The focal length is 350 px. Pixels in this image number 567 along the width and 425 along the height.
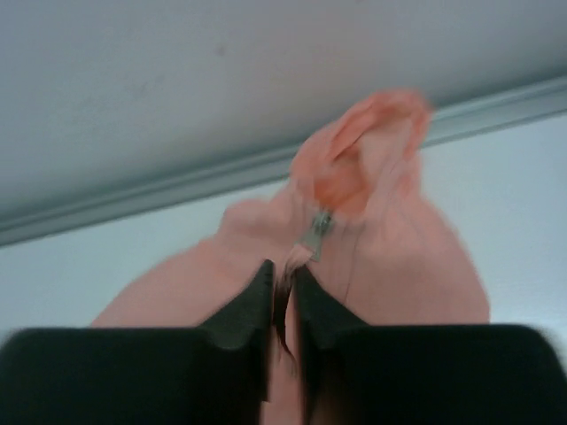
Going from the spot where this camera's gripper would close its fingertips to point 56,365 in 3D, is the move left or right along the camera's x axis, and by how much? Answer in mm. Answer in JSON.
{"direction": "left", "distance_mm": 20}

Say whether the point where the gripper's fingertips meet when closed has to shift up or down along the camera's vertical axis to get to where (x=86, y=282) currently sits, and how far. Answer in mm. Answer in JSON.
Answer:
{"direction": "down", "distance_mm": 66}

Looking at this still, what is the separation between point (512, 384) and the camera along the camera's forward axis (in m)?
0.031

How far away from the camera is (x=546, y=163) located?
33.0 cm

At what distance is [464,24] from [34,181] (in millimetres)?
578

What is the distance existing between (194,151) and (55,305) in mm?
276

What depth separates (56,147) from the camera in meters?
0.436

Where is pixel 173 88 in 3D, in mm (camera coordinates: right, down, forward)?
(-117, -129, 355)

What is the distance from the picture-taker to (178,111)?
386 millimetres

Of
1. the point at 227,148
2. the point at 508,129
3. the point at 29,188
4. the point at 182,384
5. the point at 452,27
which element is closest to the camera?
the point at 182,384

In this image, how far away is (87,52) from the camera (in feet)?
1.005

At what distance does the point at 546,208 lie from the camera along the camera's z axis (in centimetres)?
31.7

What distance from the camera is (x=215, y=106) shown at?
15.06 inches

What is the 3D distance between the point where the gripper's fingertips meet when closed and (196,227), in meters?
0.301

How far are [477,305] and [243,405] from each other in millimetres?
290

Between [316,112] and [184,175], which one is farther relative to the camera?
[184,175]

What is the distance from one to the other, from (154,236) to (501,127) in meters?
0.419

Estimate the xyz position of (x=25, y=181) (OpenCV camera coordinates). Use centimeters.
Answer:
(-38.4, -5.0, 50.4)

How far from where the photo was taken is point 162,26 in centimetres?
28.7

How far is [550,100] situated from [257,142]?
322mm

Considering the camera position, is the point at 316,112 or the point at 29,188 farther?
the point at 29,188

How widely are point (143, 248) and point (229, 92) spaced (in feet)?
0.742

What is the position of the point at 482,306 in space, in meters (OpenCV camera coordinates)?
(0.167, 0.079, 0.297)

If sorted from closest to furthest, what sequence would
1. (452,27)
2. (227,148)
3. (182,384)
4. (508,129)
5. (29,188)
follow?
(182,384) → (452,27) → (508,129) → (227,148) → (29,188)

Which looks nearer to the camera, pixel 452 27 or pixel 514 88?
pixel 452 27

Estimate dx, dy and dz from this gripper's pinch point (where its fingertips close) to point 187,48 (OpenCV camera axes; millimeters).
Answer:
(-88, -172, 161)

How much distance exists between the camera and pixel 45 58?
1.017ft
